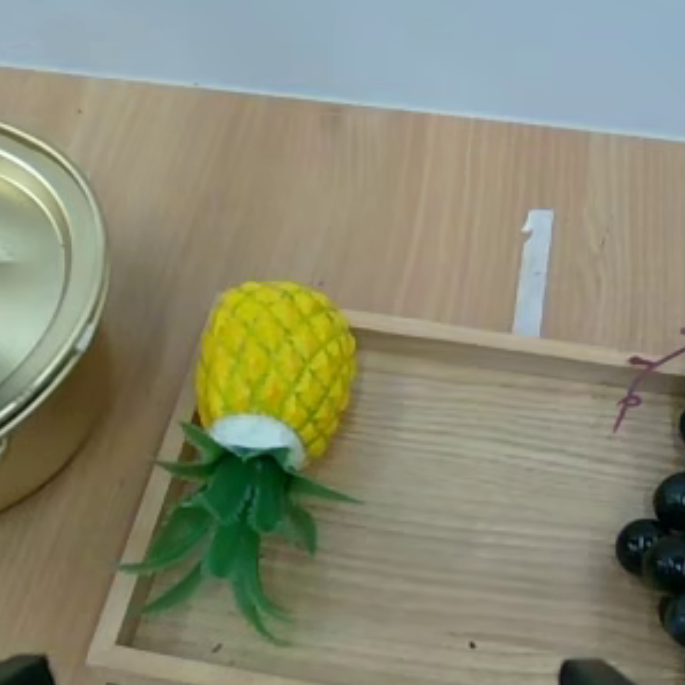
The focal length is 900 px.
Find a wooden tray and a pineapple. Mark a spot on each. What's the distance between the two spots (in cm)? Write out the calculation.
Wooden tray: at (441, 603), depth ≈ 32.6 cm
Pineapple: at (277, 356), depth ≈ 30.9 cm
Gap across the image ≈ 10.5 cm
Depth gap = 32.6 − 30.9 = 1.7 cm
Total distance = √(gap across the image² + depth gap²) = √(10.5² + 1.7²) = 10.6 cm
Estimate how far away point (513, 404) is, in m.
0.36
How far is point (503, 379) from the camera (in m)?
0.37
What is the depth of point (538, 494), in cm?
34.7
